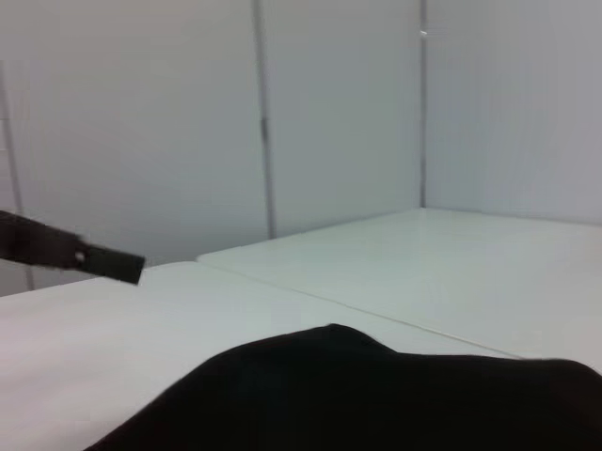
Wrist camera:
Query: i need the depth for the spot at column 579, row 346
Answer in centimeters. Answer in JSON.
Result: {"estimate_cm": 50.1}
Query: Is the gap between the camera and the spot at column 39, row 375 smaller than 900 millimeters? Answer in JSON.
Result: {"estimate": true}
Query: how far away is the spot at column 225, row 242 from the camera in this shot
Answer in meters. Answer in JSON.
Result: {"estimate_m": 0.971}
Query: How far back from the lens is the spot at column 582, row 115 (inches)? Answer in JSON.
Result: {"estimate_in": 37.9}
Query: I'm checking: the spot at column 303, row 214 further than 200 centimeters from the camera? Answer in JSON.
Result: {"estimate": false}
